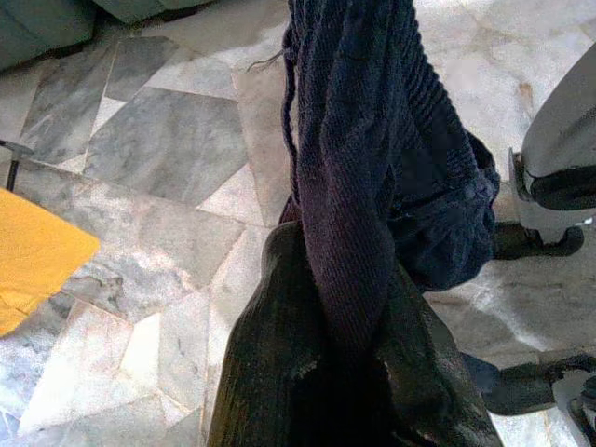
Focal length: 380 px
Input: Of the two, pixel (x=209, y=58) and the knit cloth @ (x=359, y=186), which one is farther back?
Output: pixel (x=209, y=58)
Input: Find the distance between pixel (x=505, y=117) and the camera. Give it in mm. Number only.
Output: 741
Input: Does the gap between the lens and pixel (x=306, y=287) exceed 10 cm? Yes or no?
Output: no
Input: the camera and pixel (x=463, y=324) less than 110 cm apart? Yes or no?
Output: yes
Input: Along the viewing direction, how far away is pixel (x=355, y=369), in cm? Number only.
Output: 5.8
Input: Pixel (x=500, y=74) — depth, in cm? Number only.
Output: 77.4
